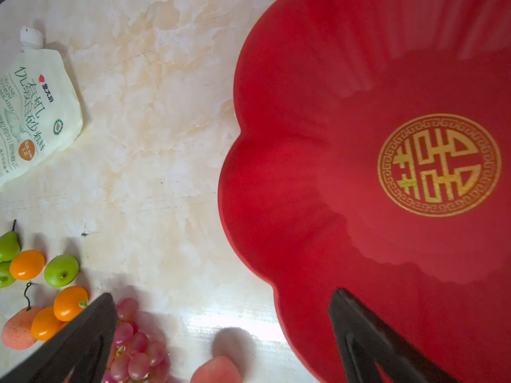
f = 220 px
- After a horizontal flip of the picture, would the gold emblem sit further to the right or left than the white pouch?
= left
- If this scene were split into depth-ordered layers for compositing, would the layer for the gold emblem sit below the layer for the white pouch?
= no
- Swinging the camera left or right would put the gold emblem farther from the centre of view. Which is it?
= left
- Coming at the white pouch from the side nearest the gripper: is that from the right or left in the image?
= right
